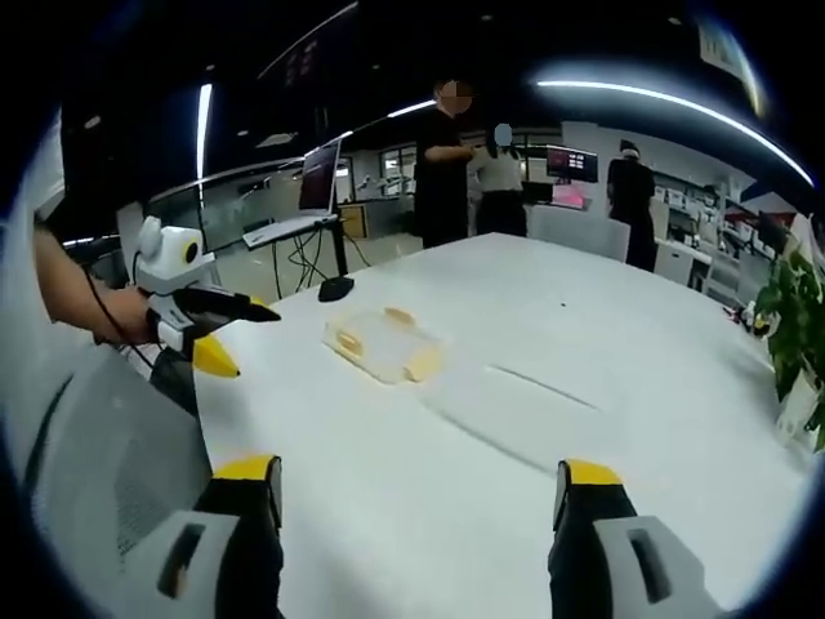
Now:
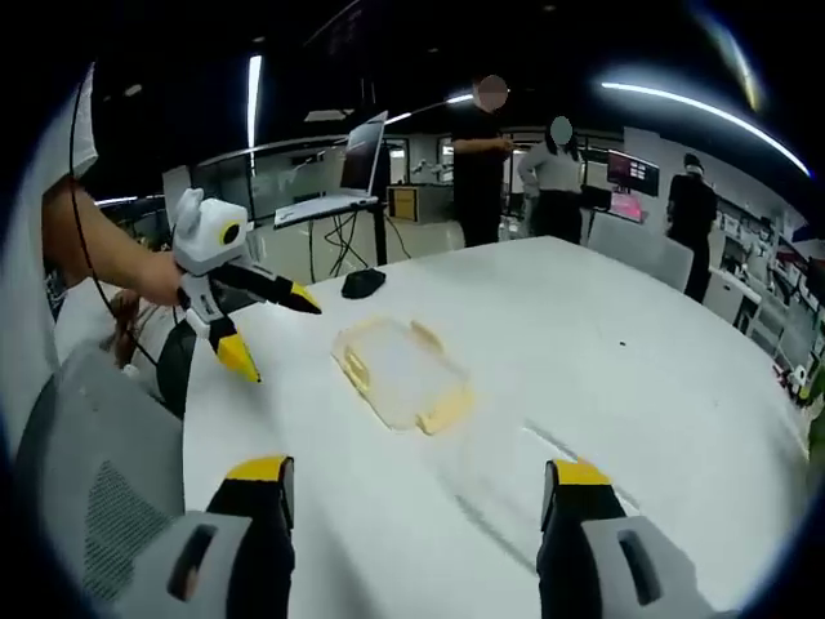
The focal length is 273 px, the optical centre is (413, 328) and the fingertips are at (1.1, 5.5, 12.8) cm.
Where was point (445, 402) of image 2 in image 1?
[424, 360]
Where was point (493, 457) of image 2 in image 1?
[470, 390]
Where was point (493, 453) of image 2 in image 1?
[470, 388]
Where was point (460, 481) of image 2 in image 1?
[448, 409]
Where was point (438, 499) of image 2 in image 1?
[431, 423]
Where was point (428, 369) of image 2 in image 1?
[406, 340]
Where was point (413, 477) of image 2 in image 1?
[410, 413]
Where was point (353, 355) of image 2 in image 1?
[345, 334]
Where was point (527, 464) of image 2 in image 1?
[502, 393]
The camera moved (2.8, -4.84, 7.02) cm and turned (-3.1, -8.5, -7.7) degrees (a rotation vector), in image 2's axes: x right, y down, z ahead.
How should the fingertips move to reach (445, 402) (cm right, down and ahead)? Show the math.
Match in image 1: (424, 360)
Lens distortion: small
Without the rotation = (424, 360) rotated by (3.1, 8.5, 7.7) degrees = (461, 349)
Disparity in y = 349 − 402 = -53 px
Pixels from centre = 349 − 328 = 21 px
Depth = (focal length × move down − pixels from centre × move ahead) / disparity = (273 × (-4.84) − 21 × 7.02) / (-53) = (-1321.32 − 147.42) / (-53) = -1468.74 / (-53) = 27.7 cm
Right of the camera ≈ 3.4 cm
Down from the camera ≈ 7.8 cm
From the fingertips = (right, down, depth) − fingertips = (3.4, 7.8, 27.7) − (1.1, 5.5, 12.8) = (2.3, 2.3, 14.9) cm
Would the fingertips close on that exact spot? no
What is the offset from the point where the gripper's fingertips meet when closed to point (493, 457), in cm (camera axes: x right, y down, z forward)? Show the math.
Match in image 1: (470, 390)
Lens distortion: too large to triangulate
Depth ≈ 21.1 cm
Right of the camera ≈ 6.9 cm
Down from the camera ≈ 11.2 cm
From the fingertips = (right, down, depth) − fingertips = (6.9, 11.2, 21.1) − (1.1, 5.5, 12.8) = (5.8, 5.7, 8.3) cm
Would the fingertips close on that exact spot? no
